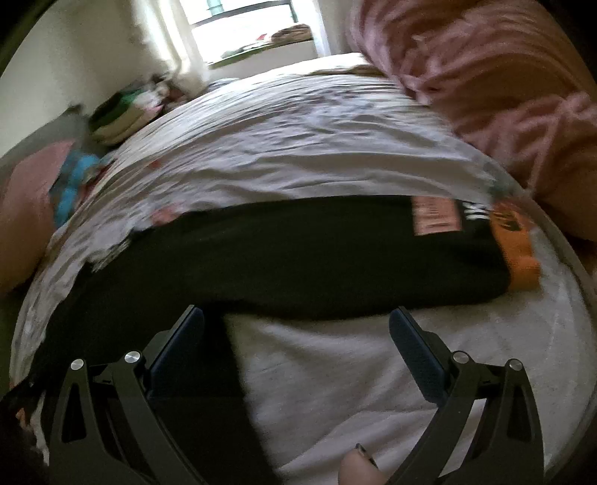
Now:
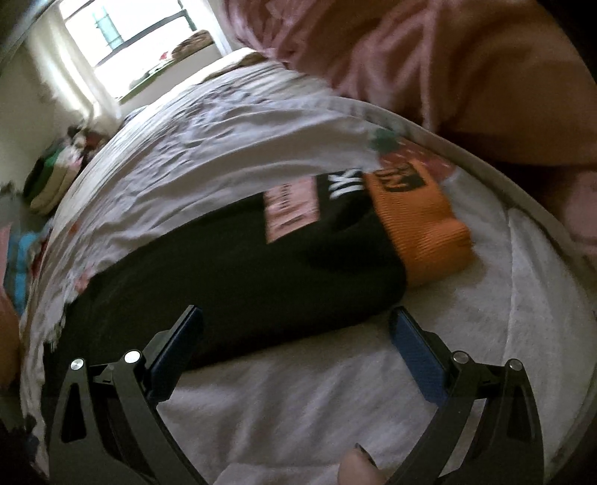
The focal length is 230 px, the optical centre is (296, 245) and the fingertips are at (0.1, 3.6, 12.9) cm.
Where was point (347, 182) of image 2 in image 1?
[479, 211]
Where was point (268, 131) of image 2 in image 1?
[406, 148]
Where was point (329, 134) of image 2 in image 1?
[458, 170]
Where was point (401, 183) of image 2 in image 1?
[507, 224]
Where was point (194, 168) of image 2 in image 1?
[336, 153]
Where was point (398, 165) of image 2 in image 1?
[504, 211]
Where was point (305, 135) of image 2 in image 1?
[439, 164]
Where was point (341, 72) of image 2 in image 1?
[472, 126]
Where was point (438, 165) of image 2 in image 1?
[526, 219]
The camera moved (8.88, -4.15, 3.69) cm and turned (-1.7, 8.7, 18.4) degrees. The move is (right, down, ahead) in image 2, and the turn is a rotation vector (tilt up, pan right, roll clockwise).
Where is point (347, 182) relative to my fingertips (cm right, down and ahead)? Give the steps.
Match in image 1: (479, 211)
Lens distortion: too large to triangulate
Depth ≈ 14.6 cm
Right of the camera ≈ 3.4 cm
Down from the camera ≈ -4.2 cm
Offset = (right, down, depth) - fingertips = (3.4, -4.2, 14.6) - (0.1, 3.6, 12.9) = (3.3, -7.8, 1.7) cm
Is that point where the fingertips would close? no
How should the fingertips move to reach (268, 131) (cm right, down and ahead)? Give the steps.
Match in image 1: (406, 148)
Lens distortion: too large to triangulate
Depth ≈ 22.9 cm
Right of the camera ≈ -3.1 cm
Down from the camera ≈ -12.5 cm
Offset = (right, down, depth) - fingertips = (-3.1, -12.5, 22.9) - (0.1, 3.6, 12.9) = (-3.2, -16.1, 10.0) cm
Is that point where the fingertips would close? no
